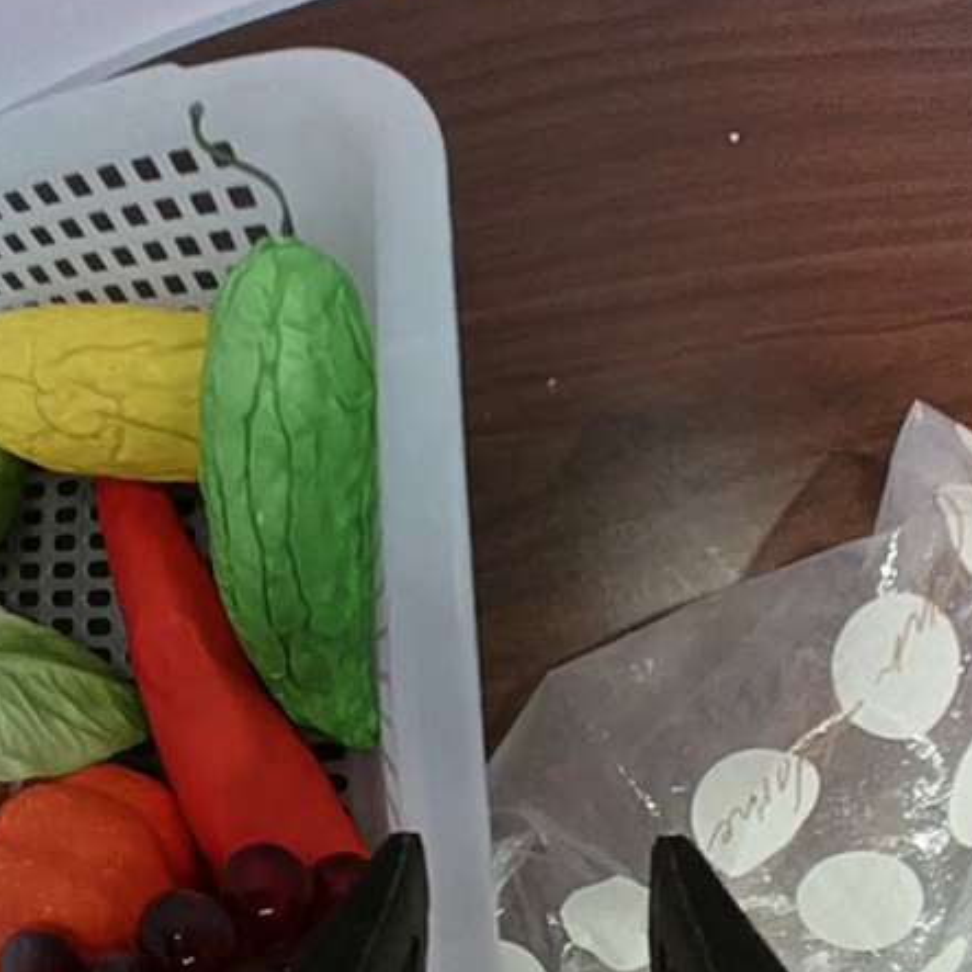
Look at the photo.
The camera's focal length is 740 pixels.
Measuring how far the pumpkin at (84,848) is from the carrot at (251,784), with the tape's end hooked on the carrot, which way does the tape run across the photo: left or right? Left.
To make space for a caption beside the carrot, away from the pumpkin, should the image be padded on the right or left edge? Right.
